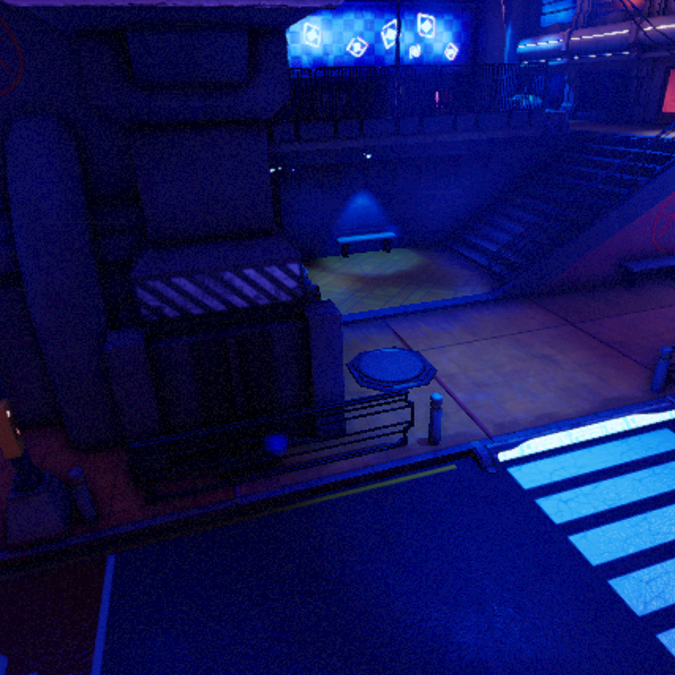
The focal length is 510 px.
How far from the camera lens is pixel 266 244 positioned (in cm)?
900

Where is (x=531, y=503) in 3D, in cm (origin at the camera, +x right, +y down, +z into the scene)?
(335, 284, 875)

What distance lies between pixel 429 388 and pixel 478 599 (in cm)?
524

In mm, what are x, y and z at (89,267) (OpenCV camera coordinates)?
(-4439, -1261, 9080)

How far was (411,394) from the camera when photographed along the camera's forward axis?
11581 millimetres

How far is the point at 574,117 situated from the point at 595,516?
28260 mm

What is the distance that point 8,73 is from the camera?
342 inches

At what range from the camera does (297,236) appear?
20.2 m

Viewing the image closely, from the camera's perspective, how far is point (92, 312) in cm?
918

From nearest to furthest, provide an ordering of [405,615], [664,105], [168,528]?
[405,615], [168,528], [664,105]

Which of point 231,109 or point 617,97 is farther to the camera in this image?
point 617,97

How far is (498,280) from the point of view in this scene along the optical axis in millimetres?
16233

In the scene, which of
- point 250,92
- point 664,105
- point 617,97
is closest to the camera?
point 250,92

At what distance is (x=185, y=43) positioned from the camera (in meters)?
6.87

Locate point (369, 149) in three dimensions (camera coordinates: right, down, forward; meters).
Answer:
(1.24, -7.34, 19.44)

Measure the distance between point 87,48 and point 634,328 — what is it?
14401 mm

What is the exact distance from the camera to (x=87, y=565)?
26.2 feet

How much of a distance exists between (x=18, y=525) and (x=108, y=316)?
379cm

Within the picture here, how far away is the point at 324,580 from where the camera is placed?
757cm

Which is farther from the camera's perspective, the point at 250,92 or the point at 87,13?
the point at 250,92

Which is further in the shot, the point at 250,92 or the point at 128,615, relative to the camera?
the point at 250,92

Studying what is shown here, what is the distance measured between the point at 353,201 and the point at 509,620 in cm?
1632

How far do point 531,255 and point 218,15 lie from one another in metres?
13.0
